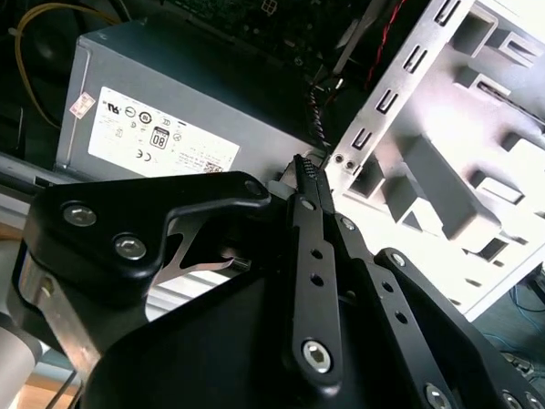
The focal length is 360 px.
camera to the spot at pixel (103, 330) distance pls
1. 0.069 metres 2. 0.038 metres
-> 1
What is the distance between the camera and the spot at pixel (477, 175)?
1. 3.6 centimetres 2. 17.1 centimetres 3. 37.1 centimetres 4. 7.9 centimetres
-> 3
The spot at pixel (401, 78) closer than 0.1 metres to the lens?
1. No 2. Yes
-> 1
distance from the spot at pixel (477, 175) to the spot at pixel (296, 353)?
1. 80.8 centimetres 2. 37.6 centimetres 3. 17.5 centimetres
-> 2
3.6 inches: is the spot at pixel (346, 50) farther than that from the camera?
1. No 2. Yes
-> 2
